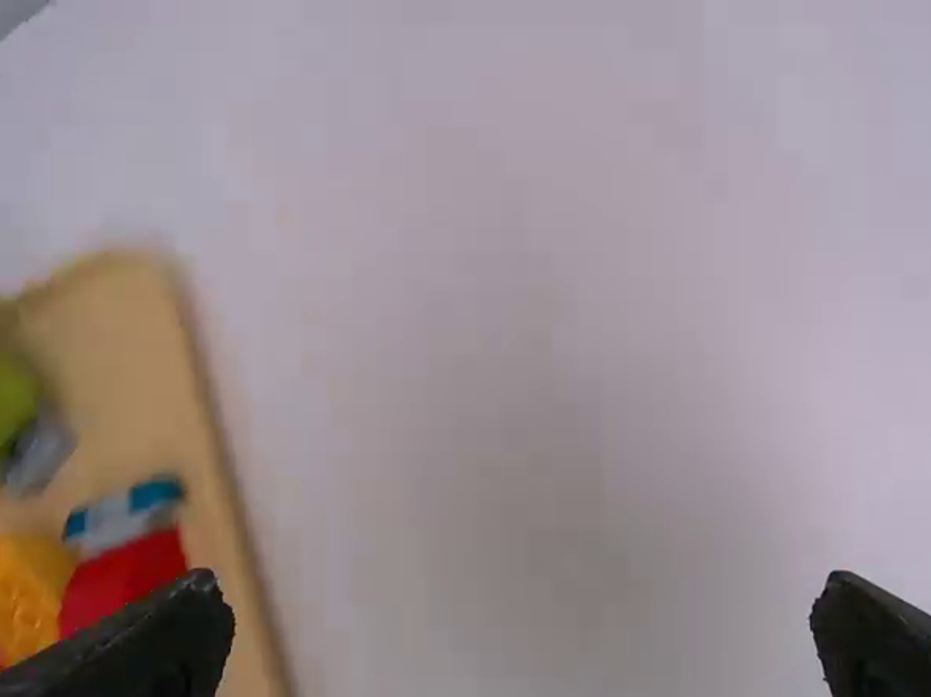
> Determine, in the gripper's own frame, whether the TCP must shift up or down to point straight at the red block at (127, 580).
To aim directly at the red block at (127, 580), the end effector must shift, in its own frame, down.
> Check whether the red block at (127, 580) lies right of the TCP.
no
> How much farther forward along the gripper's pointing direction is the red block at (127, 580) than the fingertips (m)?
It's 0.088 meters.
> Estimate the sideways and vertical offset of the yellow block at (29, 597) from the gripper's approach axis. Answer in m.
Move the gripper 0.178 meters left and 0.095 meters down.
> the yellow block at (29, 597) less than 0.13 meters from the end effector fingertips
no
